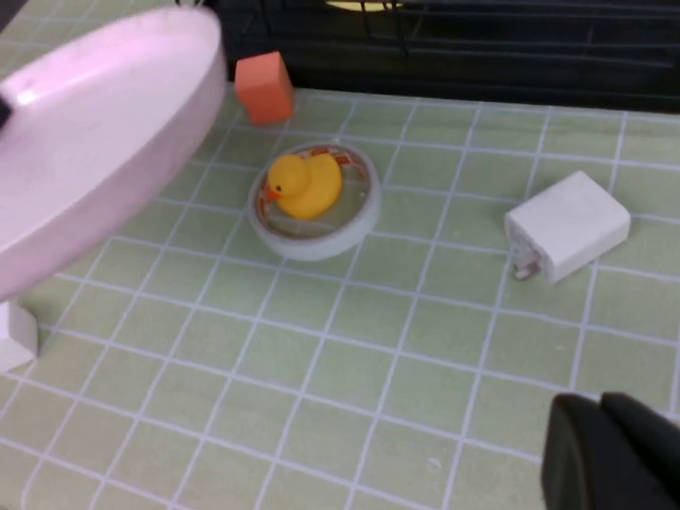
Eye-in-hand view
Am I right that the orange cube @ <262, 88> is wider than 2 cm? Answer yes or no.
yes
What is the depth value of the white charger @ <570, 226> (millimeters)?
approx. 362 mm
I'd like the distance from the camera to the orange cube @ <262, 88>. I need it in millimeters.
approx. 468 mm
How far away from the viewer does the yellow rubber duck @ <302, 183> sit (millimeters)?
approx. 414 mm
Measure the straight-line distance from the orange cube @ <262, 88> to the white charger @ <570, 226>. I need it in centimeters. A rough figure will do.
approx. 24 cm
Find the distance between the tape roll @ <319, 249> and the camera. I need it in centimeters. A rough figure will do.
approx. 41 cm
